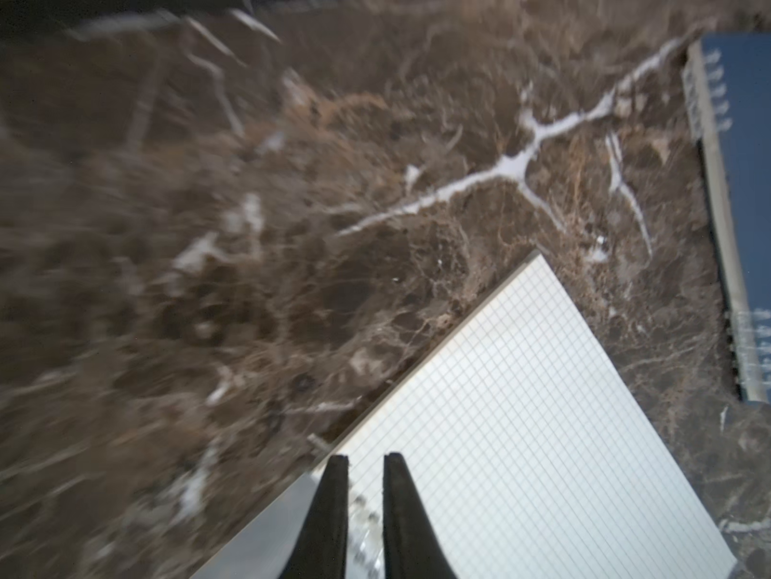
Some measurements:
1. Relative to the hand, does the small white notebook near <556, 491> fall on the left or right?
right
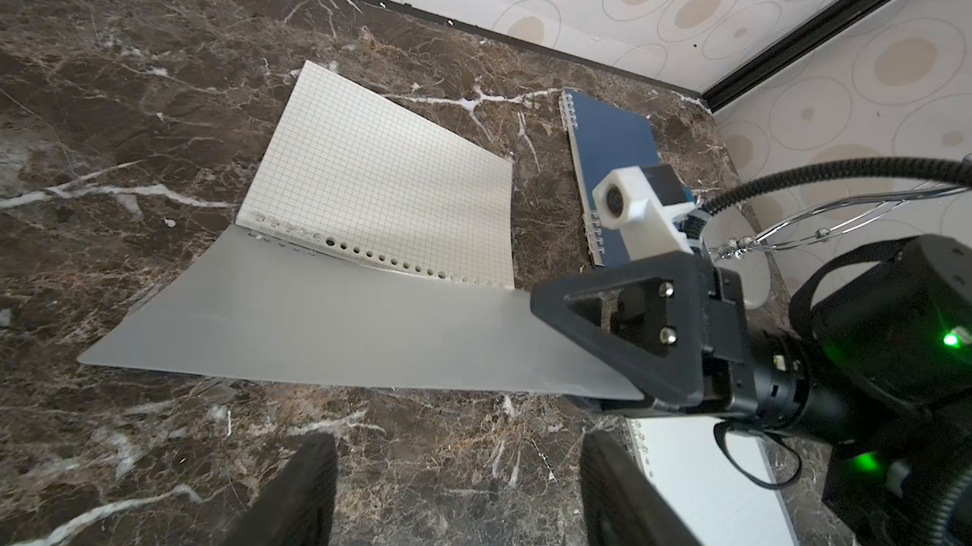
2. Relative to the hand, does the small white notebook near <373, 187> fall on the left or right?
left
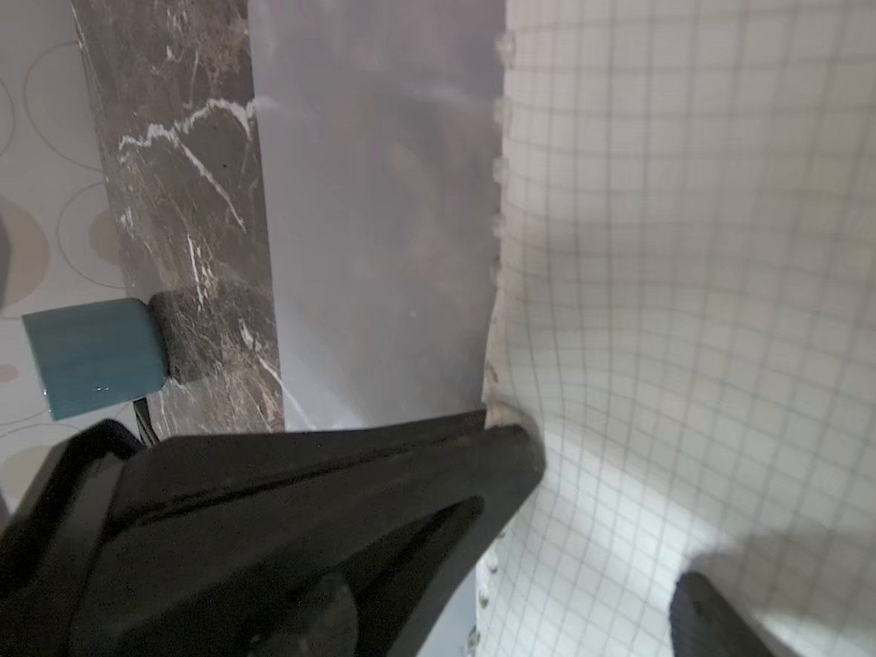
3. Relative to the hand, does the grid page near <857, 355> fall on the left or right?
right
